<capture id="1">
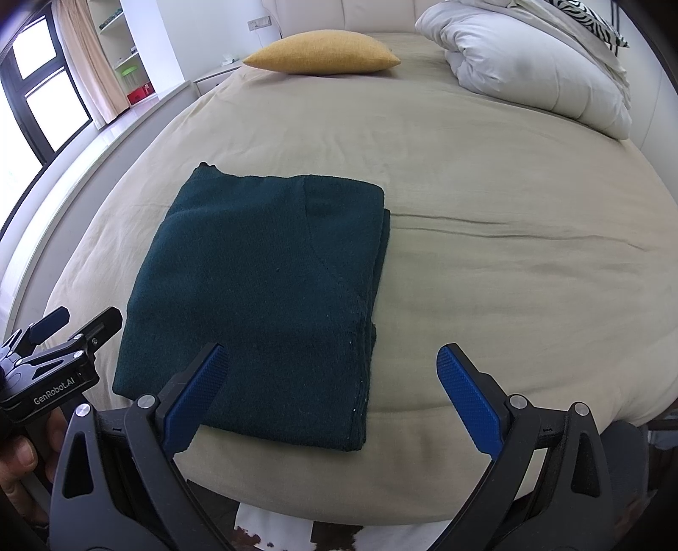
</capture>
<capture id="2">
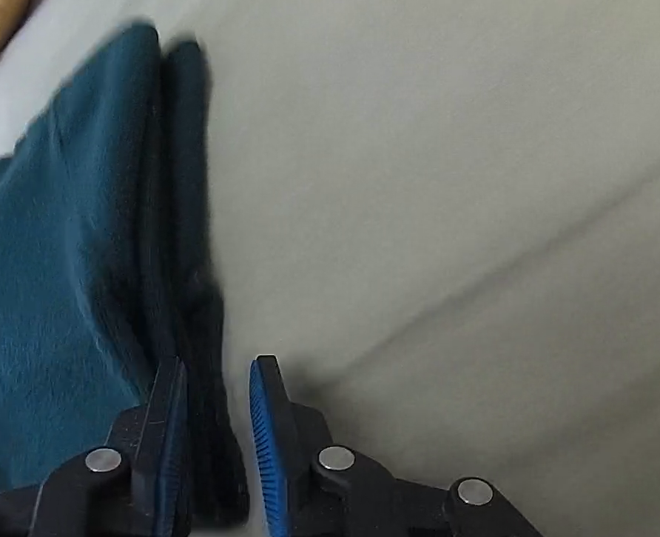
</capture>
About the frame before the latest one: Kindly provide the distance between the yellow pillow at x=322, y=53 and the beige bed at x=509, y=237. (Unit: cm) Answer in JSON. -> {"estimate_cm": 60.7}
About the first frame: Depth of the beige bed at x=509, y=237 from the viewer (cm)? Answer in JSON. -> {"estimate_cm": 22.9}
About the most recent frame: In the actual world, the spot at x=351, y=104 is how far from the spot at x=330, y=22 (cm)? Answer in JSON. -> {"estimate_cm": 4.2}
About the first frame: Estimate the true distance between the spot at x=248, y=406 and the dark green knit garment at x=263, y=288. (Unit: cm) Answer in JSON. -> {"estimate_cm": 8.7}
